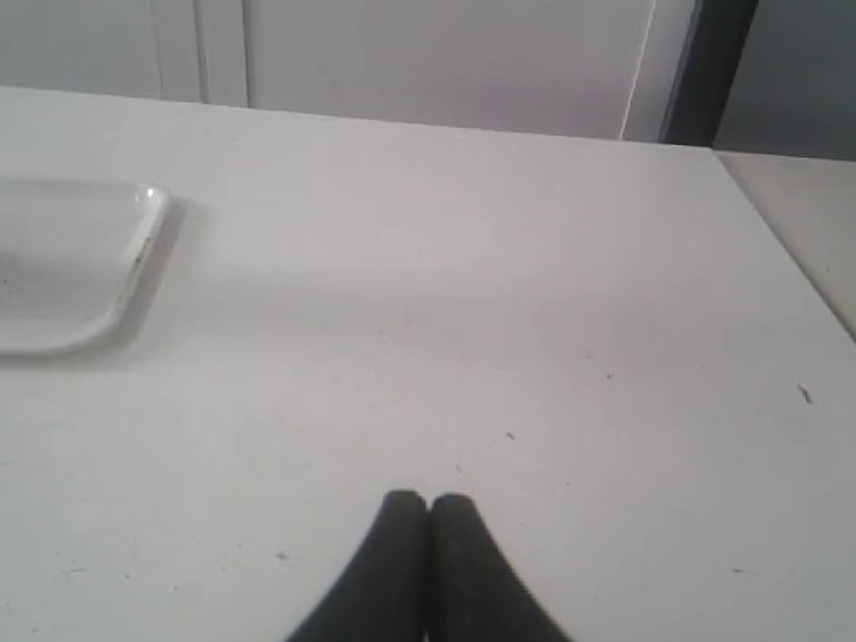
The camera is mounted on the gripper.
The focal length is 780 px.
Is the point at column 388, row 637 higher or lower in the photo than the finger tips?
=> Lower.
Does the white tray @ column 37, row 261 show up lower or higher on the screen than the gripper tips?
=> Higher.
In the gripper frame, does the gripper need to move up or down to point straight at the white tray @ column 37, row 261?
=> Down.
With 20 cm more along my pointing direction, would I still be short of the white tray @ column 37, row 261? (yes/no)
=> Yes.
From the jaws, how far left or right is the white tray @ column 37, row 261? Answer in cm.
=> Left by 22.4 cm.
